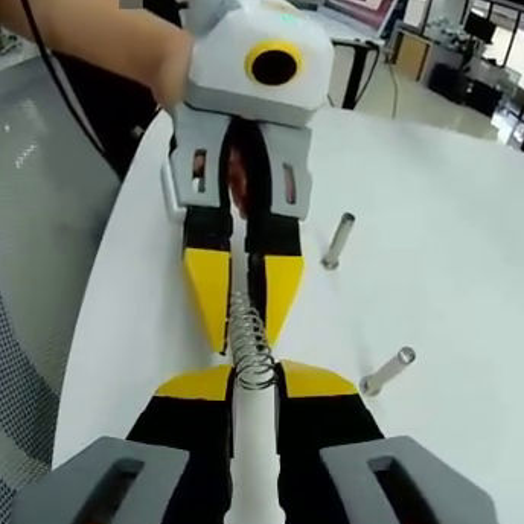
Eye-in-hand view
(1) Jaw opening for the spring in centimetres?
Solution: 1.7 cm
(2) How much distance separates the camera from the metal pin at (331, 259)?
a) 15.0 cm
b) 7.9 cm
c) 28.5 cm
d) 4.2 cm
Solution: c
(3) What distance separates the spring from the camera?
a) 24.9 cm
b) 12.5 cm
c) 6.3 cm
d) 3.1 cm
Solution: b
